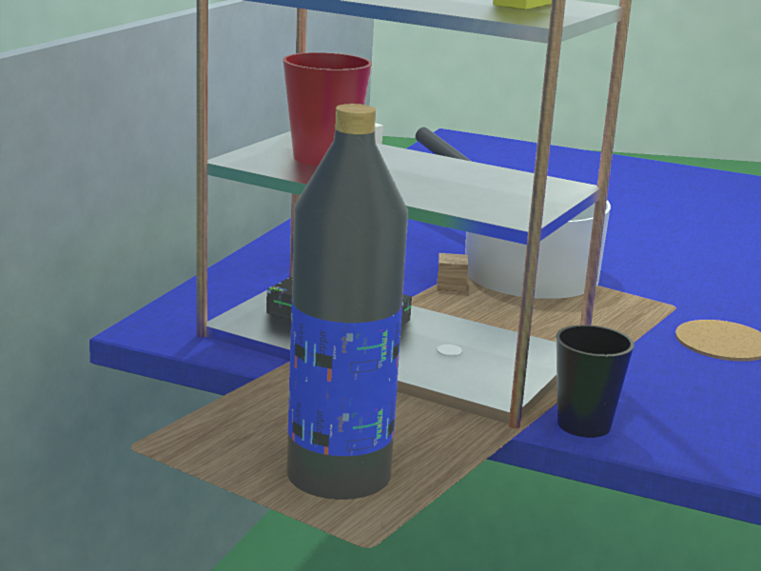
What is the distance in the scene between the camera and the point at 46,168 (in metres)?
1.38

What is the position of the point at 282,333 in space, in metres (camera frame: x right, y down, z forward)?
(-0.102, 0.050, 1.270)

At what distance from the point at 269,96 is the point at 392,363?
0.96m

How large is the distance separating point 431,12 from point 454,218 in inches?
7.11

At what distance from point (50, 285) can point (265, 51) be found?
565 millimetres

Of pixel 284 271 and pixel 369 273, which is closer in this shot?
pixel 369 273

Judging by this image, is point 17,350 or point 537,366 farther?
point 17,350

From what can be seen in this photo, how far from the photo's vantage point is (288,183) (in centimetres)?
117.4

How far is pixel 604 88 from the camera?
4.54 m

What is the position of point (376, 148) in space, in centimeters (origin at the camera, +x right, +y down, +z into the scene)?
(-0.3, -10.3, 92.9)

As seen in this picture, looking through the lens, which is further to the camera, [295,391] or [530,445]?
[530,445]

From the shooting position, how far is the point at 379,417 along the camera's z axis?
98.1 centimetres

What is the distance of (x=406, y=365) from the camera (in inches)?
47.72

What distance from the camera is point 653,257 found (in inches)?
62.80

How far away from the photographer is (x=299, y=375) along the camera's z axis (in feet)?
3.19

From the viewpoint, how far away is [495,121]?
4.61m

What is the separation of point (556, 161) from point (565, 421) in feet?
3.15
